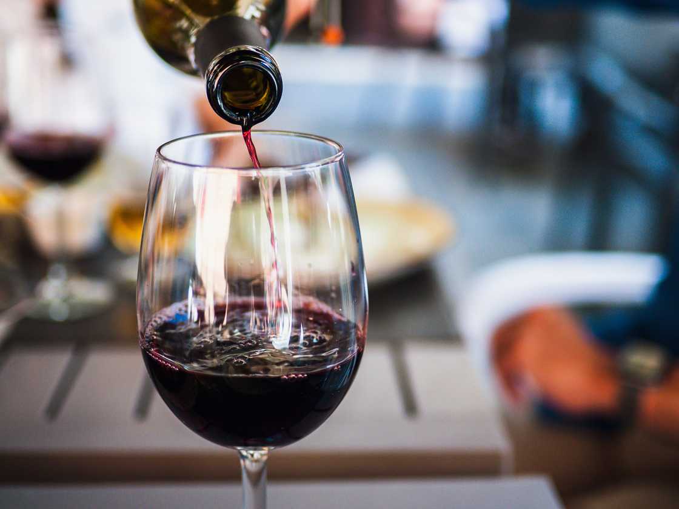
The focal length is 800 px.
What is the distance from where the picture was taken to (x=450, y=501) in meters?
0.58

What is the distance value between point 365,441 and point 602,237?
2.99 m

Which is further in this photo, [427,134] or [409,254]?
[427,134]

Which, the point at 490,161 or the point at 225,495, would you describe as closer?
the point at 225,495

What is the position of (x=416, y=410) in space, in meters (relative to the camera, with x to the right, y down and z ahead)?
(0.07, 0.14, 0.74)

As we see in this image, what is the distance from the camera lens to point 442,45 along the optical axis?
5.82 meters

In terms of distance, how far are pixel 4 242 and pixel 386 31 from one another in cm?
509

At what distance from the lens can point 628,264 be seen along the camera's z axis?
68.5 inches

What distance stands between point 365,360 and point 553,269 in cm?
97

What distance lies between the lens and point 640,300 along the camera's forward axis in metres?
1.67

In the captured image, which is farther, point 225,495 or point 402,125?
point 402,125

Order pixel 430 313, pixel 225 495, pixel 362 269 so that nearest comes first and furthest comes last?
pixel 362 269
pixel 225 495
pixel 430 313

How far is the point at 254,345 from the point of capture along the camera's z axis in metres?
0.45

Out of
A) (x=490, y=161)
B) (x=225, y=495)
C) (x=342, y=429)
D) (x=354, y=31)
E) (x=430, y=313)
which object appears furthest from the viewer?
(x=354, y=31)

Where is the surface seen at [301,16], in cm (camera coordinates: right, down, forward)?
(-3, -19, 64)

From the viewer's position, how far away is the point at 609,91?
12.2 feet

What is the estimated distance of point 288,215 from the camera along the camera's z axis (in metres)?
0.43

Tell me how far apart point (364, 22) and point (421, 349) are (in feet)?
17.5

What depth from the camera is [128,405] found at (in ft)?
2.41

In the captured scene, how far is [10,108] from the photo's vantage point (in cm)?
96

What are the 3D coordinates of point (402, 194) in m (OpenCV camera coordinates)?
(0.11, -0.11, 1.42)

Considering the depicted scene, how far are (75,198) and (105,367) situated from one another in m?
0.37

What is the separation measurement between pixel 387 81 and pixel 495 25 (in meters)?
0.91
